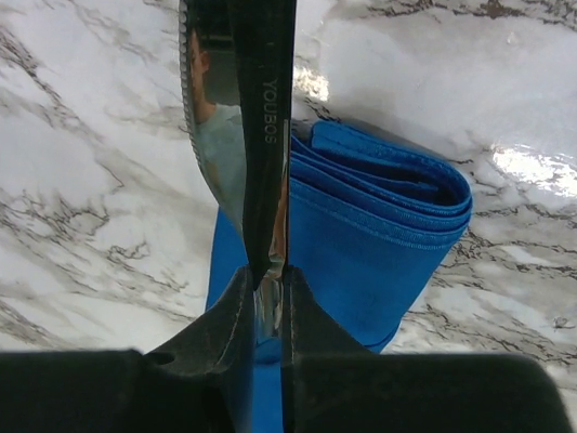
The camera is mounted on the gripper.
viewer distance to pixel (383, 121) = 15.3 centimetres.
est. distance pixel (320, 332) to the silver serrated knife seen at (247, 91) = 5.4 centimetres.
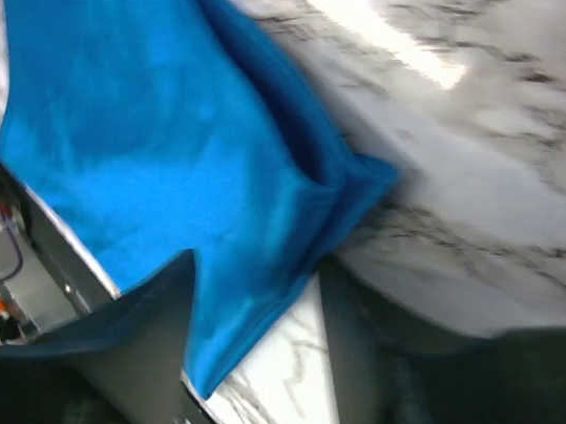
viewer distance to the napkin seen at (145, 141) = 19.0 centimetres.
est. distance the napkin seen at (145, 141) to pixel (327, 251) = 10.6 centimetres.
